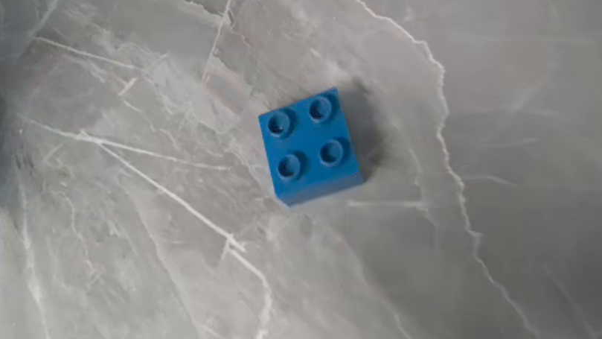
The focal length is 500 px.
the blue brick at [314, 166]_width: 3.1 cm
